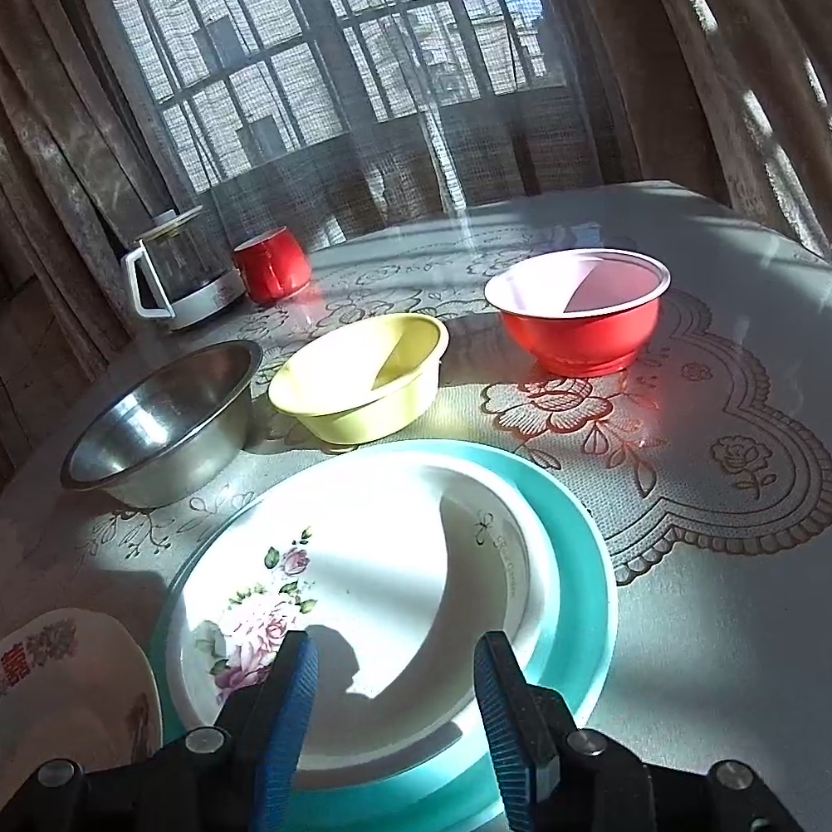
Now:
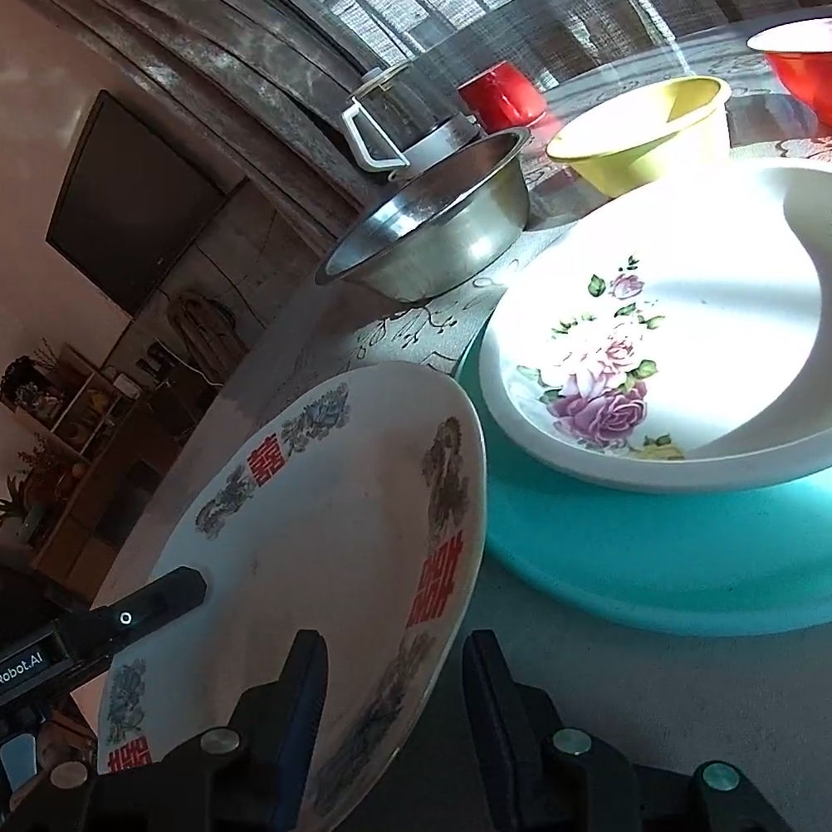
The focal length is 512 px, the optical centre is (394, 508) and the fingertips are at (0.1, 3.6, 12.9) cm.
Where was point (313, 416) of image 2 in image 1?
[50, 638]
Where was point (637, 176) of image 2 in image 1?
[339, 432]
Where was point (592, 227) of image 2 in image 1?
[280, 496]
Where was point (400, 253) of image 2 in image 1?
[126, 479]
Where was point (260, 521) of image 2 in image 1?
[13, 718]
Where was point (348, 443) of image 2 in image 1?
[76, 674]
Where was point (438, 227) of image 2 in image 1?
[161, 461]
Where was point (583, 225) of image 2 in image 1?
[276, 490]
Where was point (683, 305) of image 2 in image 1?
[332, 592]
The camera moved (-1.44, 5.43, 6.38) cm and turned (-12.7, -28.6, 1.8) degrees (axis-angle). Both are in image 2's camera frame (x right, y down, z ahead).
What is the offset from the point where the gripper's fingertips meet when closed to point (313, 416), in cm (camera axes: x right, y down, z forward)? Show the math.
Match in image 1: (50, 638)
Lens distortion: too large to triangulate
Estimated depth ≈ 21.8 cm
Right of the camera = (x - centre x) × depth / focal length = (313 - 394) × 21.8 / 512 = -3.4 cm
Down from the camera = (y - centre y) × depth / focal length = (416 - 508) × 21.8 / 512 = -3.9 cm
From the fingertips = (right, down, depth) - fingertips = (-3.4, -3.9, 21.8) - (0.1, 3.6, 12.9) = (-3.5, -7.5, 8.9) cm
Would the fingertips close on that exact spot? no
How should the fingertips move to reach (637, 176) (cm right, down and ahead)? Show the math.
Match in image 1: (339, 432)
Lens distortion: too large to triangulate
Estimated depth ≈ 19.0 cm
Right of the camera ≈ 11.9 cm
Down from the camera ≈ -16.2 cm
From the fingertips = (right, down, depth) - fingertips = (11.9, -16.2, 19.0) - (0.1, 3.6, 12.9) = (11.8, -19.8, 6.1) cm
Would the fingertips close on that exact spot? no
